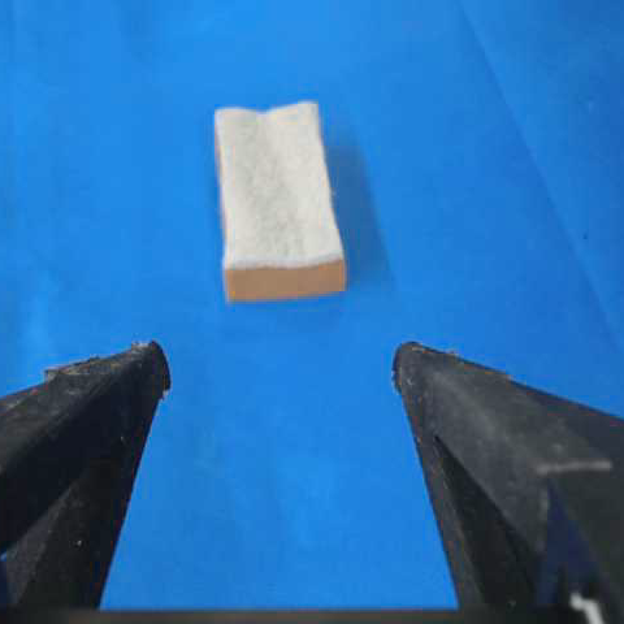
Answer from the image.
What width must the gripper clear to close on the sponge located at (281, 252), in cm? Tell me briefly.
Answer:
The physical width of the sponge located at (281, 252) comes out to 5.3cm.
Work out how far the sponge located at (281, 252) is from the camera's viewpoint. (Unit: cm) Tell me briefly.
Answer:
The sponge located at (281, 252) has a depth from the camera of 38.8cm.
